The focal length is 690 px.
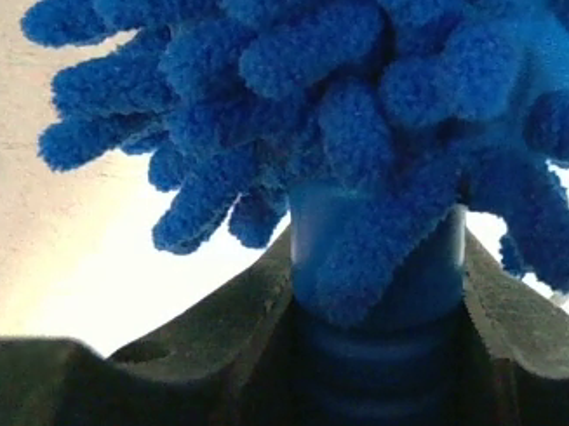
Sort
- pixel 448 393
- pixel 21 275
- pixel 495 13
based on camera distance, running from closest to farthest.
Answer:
1. pixel 495 13
2. pixel 448 393
3. pixel 21 275

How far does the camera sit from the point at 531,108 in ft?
0.242

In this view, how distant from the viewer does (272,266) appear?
0.113 meters

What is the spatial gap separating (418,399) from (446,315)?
13mm

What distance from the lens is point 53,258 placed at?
0.231 metres

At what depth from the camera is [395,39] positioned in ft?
0.238

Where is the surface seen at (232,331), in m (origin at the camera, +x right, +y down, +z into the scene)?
(-0.006, 0.014, 0.088)

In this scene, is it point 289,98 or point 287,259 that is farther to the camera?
point 287,259

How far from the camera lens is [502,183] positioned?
0.249 ft

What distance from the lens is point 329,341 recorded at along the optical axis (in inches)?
3.77

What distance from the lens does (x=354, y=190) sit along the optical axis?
0.078 meters

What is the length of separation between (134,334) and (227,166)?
0.520 ft

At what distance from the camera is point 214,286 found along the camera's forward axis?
224 millimetres

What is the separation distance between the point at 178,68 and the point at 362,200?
1.04 inches

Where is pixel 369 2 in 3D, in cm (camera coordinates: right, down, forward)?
(0.9, -2.3, 7.1)

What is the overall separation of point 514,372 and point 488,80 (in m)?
0.030

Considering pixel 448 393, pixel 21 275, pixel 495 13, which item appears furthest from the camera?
pixel 21 275

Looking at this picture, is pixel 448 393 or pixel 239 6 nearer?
pixel 239 6

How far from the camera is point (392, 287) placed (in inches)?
3.52

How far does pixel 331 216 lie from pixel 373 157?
1.5cm

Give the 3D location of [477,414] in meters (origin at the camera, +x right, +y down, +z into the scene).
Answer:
(0.023, 0.024, 0.082)

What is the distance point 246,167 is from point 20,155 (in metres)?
0.145
